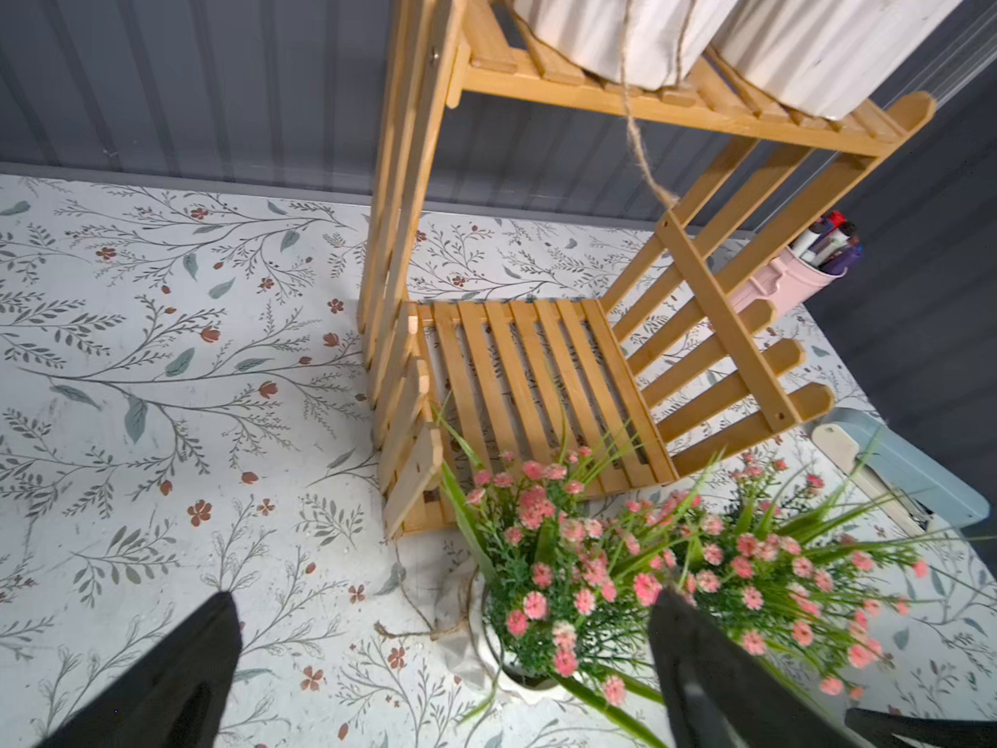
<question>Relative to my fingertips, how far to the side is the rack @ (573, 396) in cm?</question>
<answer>right by 13.4 cm</answer>
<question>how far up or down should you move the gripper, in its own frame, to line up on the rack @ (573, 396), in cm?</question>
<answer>down by 12.5 cm</answer>
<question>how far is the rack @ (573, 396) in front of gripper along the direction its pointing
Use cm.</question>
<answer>30.8 cm</answer>
